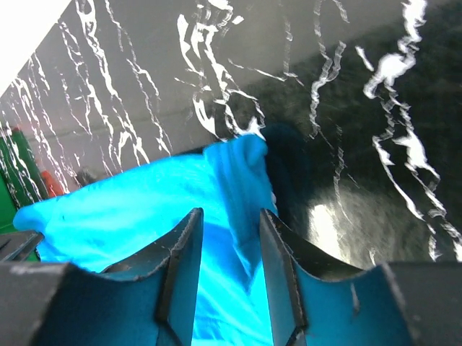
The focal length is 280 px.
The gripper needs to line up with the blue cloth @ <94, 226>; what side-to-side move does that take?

Left by 7 inches.

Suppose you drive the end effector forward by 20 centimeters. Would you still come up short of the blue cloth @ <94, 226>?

No.

